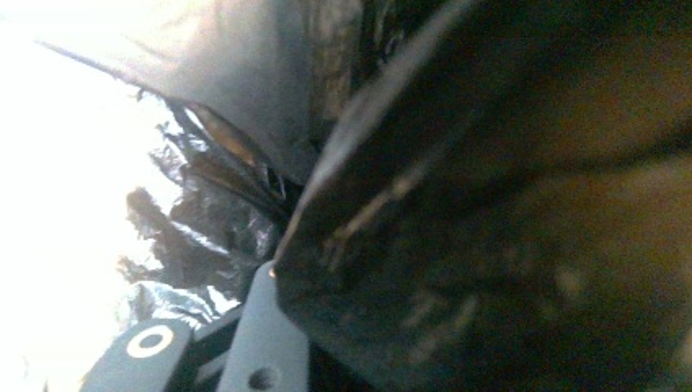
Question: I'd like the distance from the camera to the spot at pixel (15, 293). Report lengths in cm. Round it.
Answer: 19 centimetres

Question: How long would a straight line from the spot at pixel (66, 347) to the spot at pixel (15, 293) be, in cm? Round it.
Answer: 5 centimetres

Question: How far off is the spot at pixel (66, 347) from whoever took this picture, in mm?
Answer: 166 millimetres

